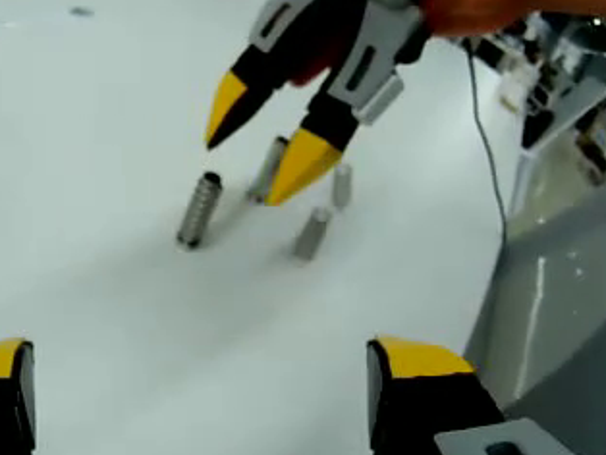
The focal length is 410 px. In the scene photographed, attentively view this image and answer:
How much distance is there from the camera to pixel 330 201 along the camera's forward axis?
0.369 m

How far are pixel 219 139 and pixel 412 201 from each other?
0.260 m

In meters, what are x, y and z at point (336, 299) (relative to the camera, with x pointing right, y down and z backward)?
(0.025, 0.051, -0.289)

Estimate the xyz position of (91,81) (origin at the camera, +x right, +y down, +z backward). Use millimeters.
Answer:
(-202, -140, -340)

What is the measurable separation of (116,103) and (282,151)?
17.0 cm

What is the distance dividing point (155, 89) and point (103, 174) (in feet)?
0.492

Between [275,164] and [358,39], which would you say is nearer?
[358,39]

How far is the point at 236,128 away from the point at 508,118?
98.4cm

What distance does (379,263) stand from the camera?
0.337 metres

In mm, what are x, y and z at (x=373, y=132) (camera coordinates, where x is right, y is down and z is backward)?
(94, -119, -519)

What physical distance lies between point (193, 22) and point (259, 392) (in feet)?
1.822

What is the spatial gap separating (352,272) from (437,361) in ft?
0.686

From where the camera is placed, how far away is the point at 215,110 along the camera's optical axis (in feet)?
0.748

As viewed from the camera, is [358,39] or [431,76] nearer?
[358,39]

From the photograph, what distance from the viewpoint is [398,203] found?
417 millimetres

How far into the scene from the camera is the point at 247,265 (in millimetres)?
274

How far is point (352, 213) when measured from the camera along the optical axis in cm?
36.9

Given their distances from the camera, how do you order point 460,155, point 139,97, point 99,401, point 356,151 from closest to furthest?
point 99,401
point 139,97
point 356,151
point 460,155

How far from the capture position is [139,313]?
0.700 ft

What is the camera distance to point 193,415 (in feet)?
0.620

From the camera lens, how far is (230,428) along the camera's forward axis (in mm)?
193

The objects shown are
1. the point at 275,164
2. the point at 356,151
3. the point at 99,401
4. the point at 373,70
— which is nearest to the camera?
the point at 99,401

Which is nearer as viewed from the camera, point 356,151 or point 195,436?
point 195,436
